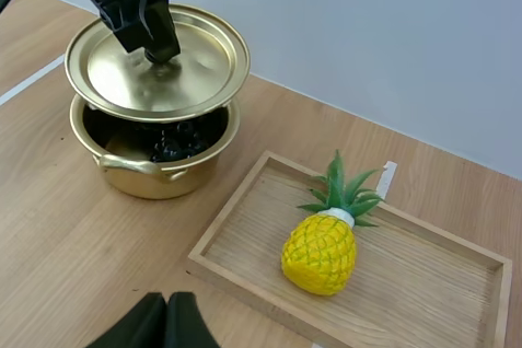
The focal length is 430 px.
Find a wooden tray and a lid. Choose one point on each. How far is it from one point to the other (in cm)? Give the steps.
Wooden tray: pixel (417, 317), depth ≈ 36.7 cm
Lid: pixel (132, 88), depth ≈ 37.6 cm
Difference in the image plane ≈ 32.1 cm
Depth difference = 37.6 - 36.7 = 0.9 cm
Straight-line distance = √(difference in the image plane² + depth difference²) = √(32.1² + 0.9²) = 32.1 cm
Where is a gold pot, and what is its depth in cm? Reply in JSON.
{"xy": [123, 161], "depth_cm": 34.3}
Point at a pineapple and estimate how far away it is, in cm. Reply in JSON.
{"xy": [317, 259], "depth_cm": 33.4}
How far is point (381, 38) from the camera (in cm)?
46.9
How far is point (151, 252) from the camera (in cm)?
39.8
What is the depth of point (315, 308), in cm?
36.6
